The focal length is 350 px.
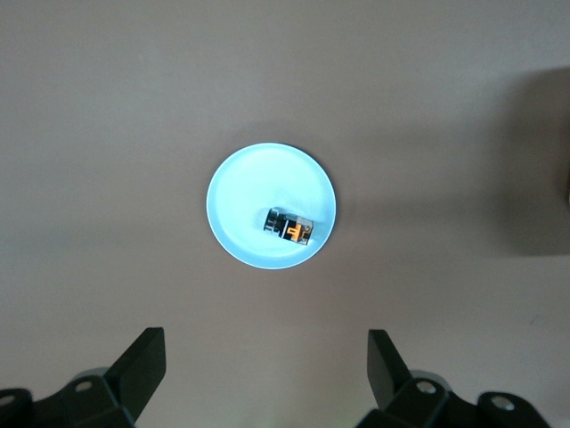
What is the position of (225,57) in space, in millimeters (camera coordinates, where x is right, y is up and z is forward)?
(-82, 212, 455)

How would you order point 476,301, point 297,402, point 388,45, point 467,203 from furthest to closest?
1. point 297,402
2. point 476,301
3. point 467,203
4. point 388,45

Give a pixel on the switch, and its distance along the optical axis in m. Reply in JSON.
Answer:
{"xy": [289, 226], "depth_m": 0.475}

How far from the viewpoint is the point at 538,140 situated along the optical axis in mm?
456

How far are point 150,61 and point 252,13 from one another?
15.0 cm

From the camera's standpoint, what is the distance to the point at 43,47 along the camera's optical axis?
1.531ft

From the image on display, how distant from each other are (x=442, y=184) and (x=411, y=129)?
8.9 centimetres

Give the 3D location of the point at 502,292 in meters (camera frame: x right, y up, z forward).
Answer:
(0.327, -0.114, 0.520)

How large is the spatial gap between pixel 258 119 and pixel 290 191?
0.11m

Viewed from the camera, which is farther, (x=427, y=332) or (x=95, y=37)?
(x=427, y=332)

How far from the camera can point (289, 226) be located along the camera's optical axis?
0.47 m

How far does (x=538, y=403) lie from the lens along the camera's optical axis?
0.57 metres

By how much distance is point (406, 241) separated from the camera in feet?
1.67

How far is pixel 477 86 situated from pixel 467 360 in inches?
16.58

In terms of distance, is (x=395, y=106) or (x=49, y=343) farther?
(x=49, y=343)

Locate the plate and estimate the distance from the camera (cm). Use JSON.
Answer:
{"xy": [240, 192], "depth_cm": 50.1}

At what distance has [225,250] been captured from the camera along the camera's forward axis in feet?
1.75

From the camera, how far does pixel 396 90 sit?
45.2 cm

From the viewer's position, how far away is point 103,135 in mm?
495
